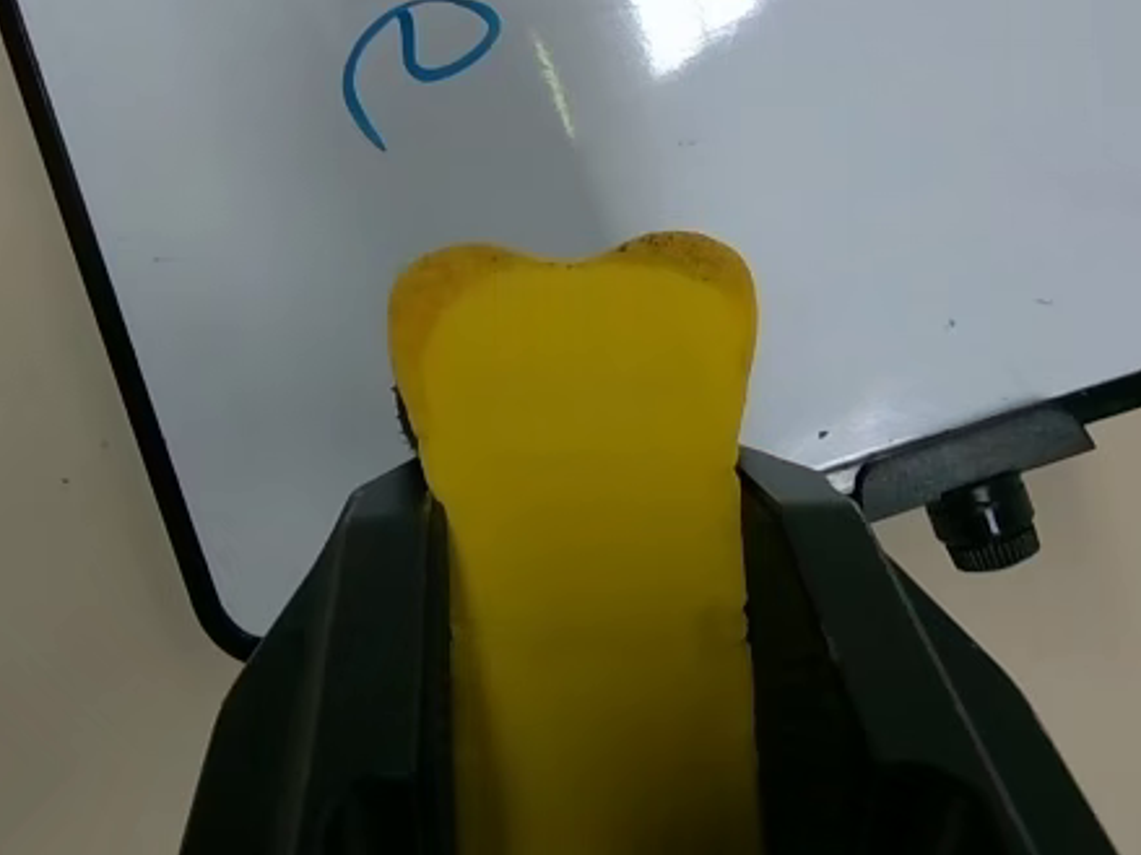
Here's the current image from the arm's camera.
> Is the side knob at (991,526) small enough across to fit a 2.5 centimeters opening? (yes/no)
yes
